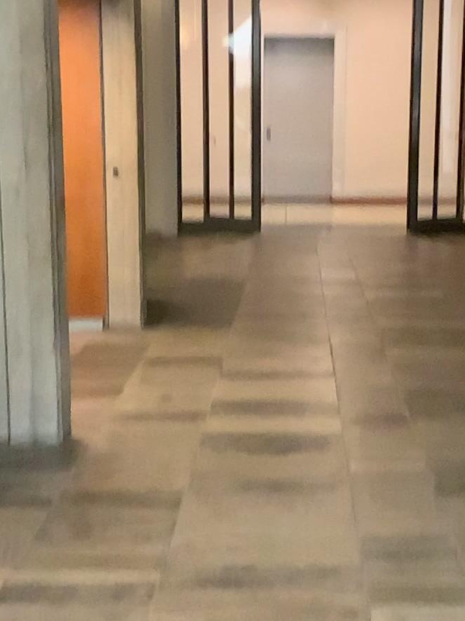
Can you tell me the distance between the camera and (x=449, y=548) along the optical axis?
3498mm

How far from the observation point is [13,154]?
450 centimetres

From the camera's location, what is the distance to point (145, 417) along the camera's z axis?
5.01m

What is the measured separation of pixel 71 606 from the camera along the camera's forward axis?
3137mm

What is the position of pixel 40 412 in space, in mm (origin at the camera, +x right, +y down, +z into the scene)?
(-782, 413, 4612)

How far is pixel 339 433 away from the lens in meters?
4.71

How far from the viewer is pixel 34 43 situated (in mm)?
4498

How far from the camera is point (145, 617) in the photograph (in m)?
3.06

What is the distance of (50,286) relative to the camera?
4.59 metres

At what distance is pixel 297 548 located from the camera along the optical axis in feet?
11.5
